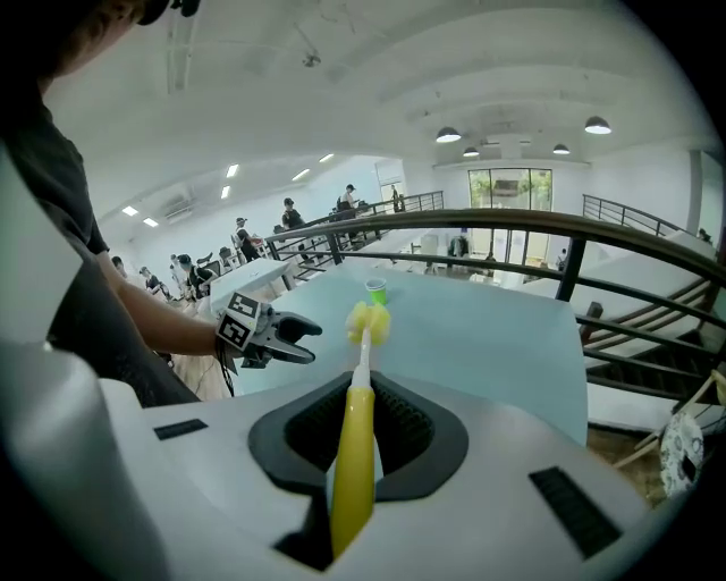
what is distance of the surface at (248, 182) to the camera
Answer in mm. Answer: 4017
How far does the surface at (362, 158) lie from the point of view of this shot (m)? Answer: 4.656
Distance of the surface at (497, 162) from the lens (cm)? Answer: 373.4
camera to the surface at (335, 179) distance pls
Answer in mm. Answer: 4991
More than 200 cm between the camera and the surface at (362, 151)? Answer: Yes
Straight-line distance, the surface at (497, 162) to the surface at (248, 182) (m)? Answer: 7.599
